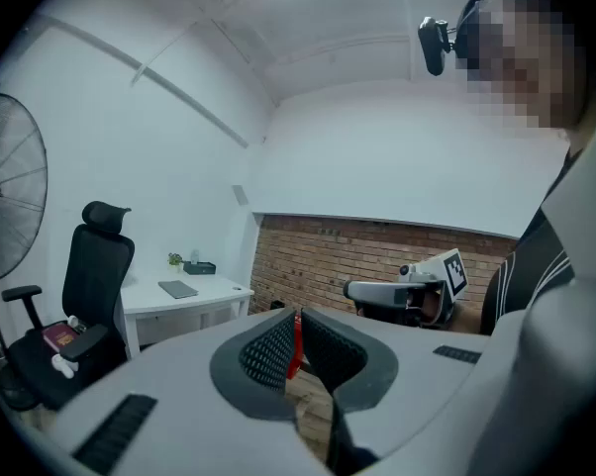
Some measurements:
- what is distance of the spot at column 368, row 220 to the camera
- Approx. 41.1 inches.
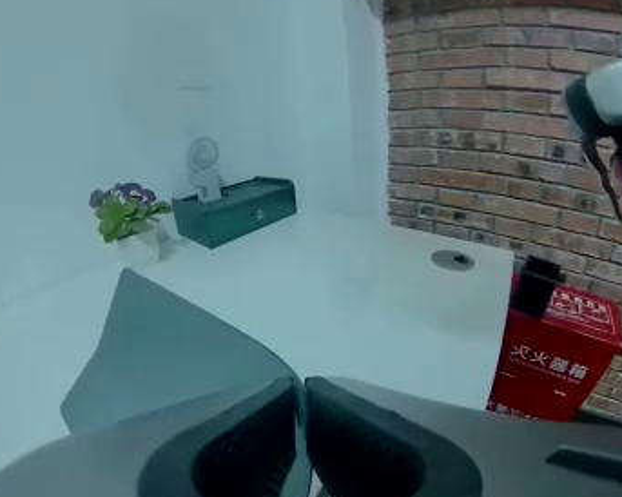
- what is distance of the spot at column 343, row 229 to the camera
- Approx. 20.9 inches.
